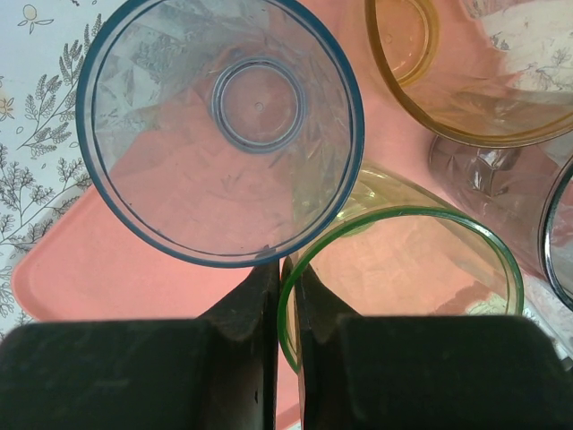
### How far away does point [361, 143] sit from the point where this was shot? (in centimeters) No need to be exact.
10 cm

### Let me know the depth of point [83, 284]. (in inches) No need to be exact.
11 in

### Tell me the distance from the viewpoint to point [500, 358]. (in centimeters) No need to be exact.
3 cm

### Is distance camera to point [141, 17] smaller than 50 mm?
nope

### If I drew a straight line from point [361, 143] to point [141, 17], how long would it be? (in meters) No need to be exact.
0.07 m

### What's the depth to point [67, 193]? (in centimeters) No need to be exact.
26 cm

